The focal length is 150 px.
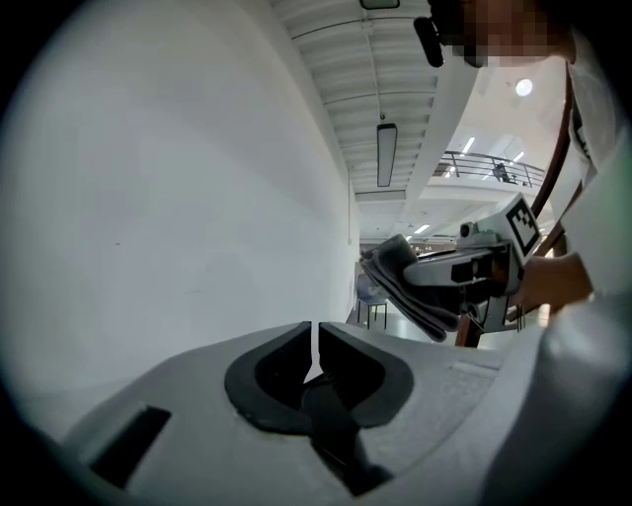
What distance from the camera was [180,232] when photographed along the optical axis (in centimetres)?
23.8

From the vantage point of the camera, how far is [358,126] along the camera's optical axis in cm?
137.3

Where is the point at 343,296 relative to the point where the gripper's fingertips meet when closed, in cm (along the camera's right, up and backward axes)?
(36.3, -59.6, -190.5)

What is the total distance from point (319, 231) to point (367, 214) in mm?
3585

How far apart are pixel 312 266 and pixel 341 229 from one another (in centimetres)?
95.2

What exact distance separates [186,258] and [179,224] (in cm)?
7.1

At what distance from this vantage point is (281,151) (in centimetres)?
55.1

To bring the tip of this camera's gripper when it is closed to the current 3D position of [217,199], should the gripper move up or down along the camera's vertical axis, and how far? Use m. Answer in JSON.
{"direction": "up", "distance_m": 0.180}

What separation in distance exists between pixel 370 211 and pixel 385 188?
1090mm

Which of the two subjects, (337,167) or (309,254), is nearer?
(309,254)

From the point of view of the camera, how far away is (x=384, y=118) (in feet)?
3.869

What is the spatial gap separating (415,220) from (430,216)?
0.555 meters

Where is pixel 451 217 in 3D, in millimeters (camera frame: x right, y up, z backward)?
(4133, 1001, -3590)

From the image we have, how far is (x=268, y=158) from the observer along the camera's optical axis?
0.478 metres

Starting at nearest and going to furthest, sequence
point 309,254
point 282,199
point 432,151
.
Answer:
point 282,199 < point 309,254 < point 432,151

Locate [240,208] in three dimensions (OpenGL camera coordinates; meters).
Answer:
(-0.216, 0.121, -0.389)

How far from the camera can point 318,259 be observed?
3.354 ft

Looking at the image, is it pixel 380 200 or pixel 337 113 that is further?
pixel 380 200

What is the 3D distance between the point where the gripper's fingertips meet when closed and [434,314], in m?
0.108

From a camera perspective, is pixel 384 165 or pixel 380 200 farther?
pixel 380 200

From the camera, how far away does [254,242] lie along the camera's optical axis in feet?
1.483

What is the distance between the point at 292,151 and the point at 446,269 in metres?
0.753

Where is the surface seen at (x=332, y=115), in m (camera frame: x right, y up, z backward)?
(0.164, 1.420, -1.240)

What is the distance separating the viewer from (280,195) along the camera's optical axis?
1.881ft

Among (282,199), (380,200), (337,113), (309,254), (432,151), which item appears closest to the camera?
(282,199)

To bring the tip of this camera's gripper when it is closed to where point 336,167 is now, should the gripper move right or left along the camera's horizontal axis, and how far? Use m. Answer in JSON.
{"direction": "right", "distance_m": 0.206}

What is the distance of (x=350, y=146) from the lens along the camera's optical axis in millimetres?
1726
